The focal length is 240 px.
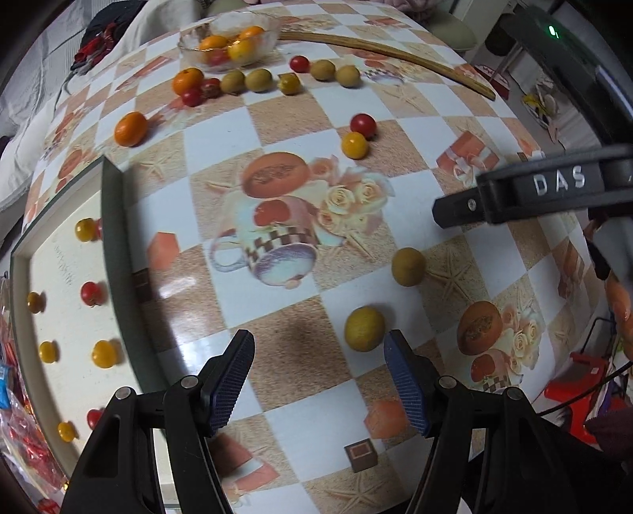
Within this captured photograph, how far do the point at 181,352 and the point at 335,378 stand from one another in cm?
10.8

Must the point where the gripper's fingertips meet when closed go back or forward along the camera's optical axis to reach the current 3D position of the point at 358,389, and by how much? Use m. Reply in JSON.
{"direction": "forward", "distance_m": 0.019}

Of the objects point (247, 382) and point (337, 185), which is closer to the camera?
point (247, 382)

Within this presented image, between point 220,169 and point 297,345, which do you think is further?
point 220,169

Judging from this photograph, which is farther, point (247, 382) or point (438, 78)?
point (438, 78)

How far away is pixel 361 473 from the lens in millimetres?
131

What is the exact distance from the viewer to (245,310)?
0.15 m

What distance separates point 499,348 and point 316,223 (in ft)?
0.60

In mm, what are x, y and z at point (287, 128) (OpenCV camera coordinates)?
(-27, -123, 187)

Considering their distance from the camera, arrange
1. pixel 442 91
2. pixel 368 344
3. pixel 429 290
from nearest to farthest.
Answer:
1. pixel 368 344
2. pixel 429 290
3. pixel 442 91

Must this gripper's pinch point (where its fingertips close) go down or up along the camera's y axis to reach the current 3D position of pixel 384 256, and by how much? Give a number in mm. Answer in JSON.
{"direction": "up", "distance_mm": 44}

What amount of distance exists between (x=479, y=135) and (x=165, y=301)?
0.36 metres

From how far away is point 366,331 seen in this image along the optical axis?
136 millimetres

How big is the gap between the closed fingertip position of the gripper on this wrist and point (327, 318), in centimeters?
2.9

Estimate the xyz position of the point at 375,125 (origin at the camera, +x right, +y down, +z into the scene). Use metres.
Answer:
(0.048, -0.121, 0.176)

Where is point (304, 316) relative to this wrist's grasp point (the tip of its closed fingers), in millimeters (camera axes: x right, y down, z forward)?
(-9, -5, 27)

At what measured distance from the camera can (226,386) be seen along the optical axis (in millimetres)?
78

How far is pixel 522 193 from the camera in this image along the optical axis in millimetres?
61

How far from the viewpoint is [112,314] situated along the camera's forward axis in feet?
0.46

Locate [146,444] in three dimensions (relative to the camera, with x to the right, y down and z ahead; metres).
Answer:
(-0.059, 0.060, 0.051)

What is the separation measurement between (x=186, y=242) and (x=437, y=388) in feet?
0.58

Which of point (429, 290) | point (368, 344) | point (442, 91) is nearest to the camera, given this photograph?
point (368, 344)

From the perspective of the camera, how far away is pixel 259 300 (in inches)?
6.20

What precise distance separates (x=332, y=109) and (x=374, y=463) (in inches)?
11.86

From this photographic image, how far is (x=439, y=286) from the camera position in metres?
0.17

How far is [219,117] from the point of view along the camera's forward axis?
7.32 inches

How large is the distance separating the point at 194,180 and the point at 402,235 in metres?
0.17
